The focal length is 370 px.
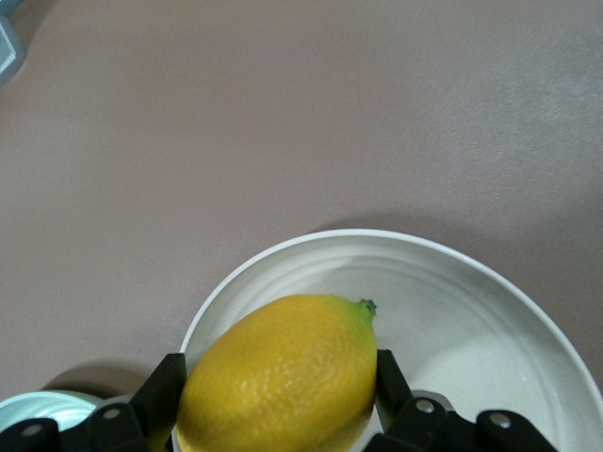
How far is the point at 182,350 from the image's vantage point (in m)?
0.19

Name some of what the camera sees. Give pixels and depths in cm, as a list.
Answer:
- lemon [279, 372]: 11.9 cm

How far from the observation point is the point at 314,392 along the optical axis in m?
0.12

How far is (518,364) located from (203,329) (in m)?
0.15

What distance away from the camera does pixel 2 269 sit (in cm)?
24.8

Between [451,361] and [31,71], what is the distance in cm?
30.0

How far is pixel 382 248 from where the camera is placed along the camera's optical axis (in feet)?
0.55

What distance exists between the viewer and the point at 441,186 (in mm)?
168

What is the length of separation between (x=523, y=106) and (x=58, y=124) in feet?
0.86

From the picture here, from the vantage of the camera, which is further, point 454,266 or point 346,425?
point 454,266

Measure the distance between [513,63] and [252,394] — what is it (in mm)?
171

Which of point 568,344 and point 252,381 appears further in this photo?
point 568,344

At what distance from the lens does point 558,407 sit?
0.477 feet

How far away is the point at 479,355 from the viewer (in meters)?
0.15

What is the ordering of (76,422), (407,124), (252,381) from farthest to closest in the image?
(76,422), (407,124), (252,381)

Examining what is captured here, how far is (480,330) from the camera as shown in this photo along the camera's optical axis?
154mm

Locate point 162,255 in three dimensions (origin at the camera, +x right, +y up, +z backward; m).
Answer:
(-0.082, -0.016, -0.211)

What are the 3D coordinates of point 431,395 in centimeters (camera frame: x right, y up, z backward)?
(4.6, -6.1, -13.2)
